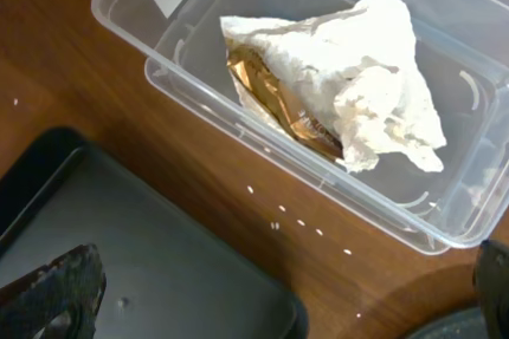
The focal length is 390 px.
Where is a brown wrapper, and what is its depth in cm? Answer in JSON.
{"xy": [247, 67], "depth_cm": 34.4}
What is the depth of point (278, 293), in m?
0.317
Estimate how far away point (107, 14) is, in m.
0.296
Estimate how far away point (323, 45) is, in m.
0.351
